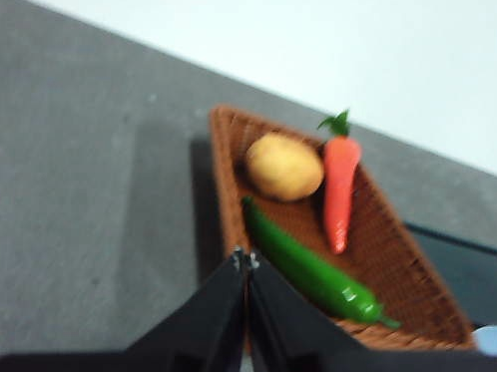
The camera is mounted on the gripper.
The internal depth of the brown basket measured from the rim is 0.05 metres.
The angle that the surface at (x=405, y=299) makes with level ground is 66°.
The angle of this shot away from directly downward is 62°.
